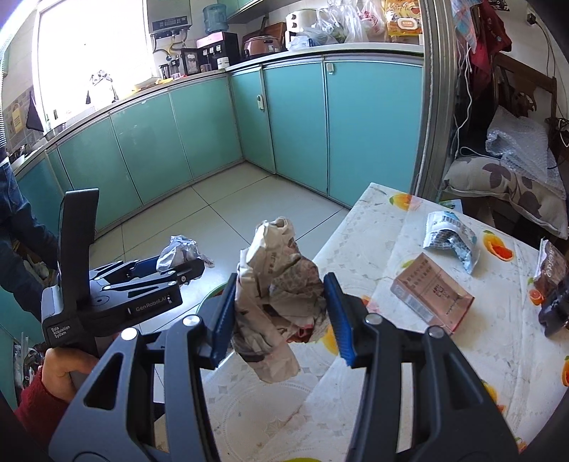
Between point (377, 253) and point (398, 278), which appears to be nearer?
point (398, 278)

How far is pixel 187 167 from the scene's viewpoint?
1372 millimetres

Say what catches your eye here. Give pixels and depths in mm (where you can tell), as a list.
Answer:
- crumpled newspaper ball [280, 298]: 101 mm
- silver torn wrapper [450, 238]: 223 mm
- white wad [177, 250]: 199 mm
- fruit-patterned table [373, 227]: 284 mm
- small pinkish box [432, 298]: 168 mm
- red sleeve [42, 410]

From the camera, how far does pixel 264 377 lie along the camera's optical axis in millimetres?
93

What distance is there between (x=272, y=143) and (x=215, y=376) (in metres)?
1.230

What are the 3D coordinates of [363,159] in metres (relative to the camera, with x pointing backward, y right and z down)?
(-0.808, 0.322, -0.255)

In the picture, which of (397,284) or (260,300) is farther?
(397,284)

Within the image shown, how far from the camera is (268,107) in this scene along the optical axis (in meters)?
1.084

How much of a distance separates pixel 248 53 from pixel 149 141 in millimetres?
891

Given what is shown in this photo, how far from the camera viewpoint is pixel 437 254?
23.2cm

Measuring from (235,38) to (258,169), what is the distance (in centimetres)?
116.6

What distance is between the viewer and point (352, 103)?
0.709m

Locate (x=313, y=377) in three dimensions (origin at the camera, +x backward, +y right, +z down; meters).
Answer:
(-0.151, 0.026, 0.131)

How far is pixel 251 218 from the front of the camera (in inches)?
42.61

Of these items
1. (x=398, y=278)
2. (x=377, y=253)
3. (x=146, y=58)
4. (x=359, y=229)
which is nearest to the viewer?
(x=398, y=278)

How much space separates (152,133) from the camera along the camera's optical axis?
1.100m

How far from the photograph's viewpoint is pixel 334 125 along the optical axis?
0.836 meters

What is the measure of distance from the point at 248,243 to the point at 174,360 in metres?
0.903
